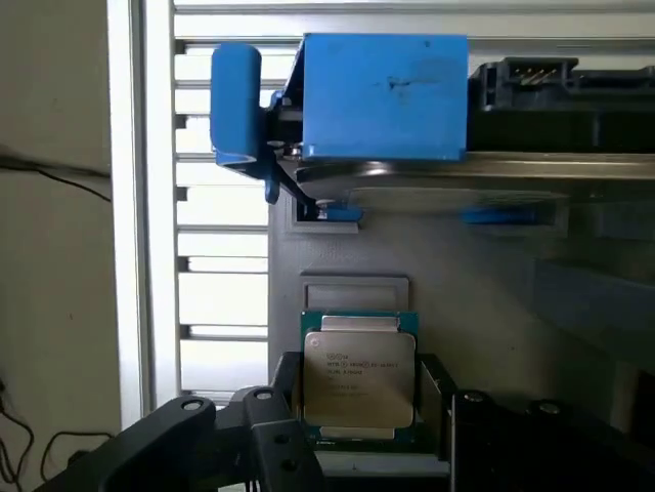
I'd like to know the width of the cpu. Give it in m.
0.039
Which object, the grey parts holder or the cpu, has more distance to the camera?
grey parts holder
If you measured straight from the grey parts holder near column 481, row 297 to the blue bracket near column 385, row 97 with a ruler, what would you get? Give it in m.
0.180
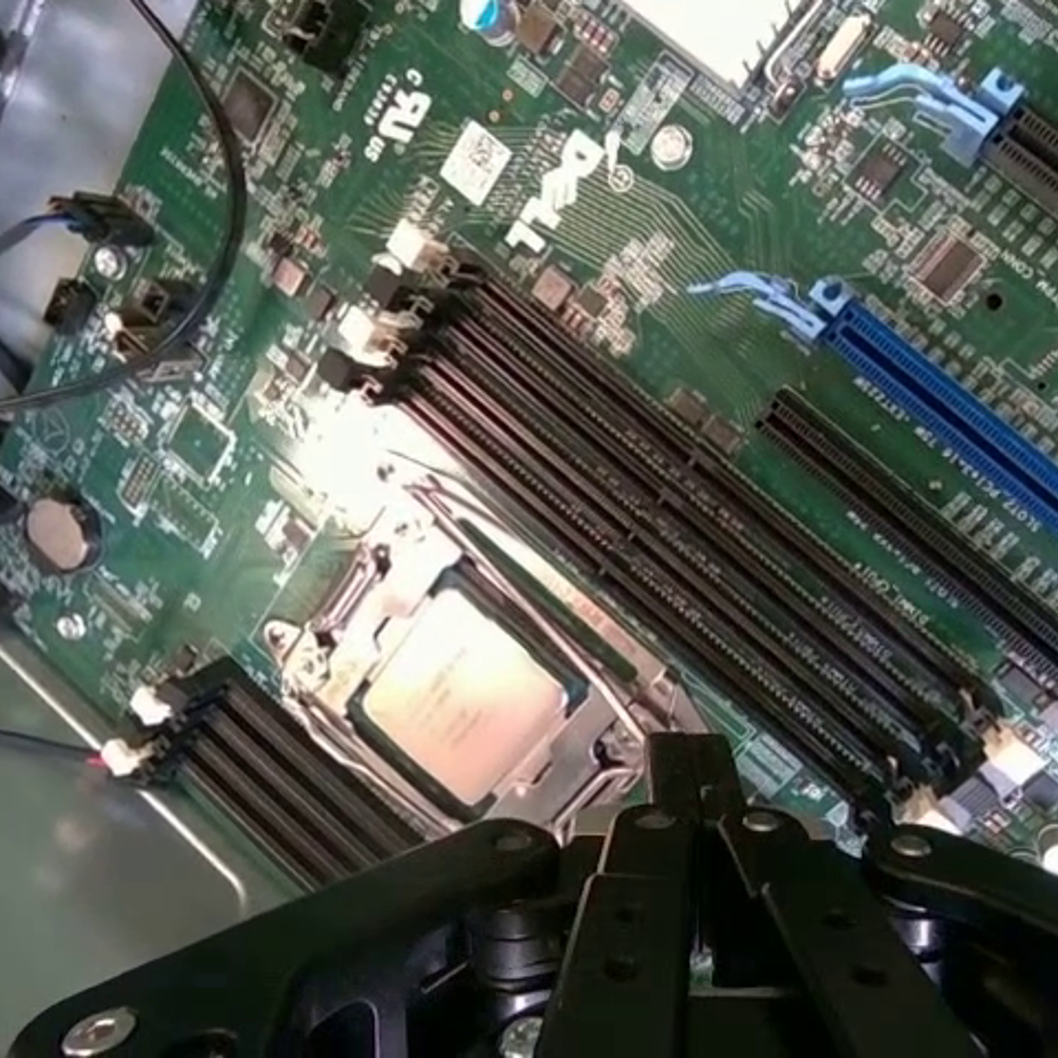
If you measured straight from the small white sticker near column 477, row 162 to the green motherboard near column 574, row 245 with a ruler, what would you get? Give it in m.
0.027
